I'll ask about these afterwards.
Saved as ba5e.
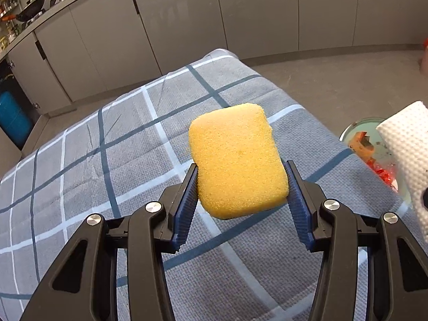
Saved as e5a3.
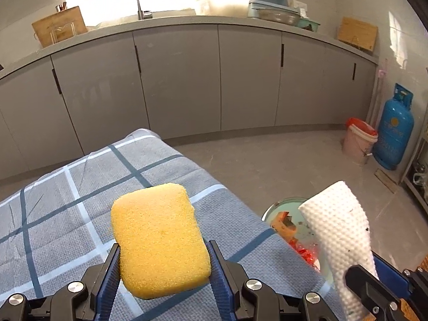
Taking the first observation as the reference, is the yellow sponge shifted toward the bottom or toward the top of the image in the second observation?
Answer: toward the bottom
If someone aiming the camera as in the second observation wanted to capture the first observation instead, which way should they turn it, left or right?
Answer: left
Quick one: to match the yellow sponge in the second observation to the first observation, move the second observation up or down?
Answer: up
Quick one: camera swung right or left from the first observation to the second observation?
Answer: right
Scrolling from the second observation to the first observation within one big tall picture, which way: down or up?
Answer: down
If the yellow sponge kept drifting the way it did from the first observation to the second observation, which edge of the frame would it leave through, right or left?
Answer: left
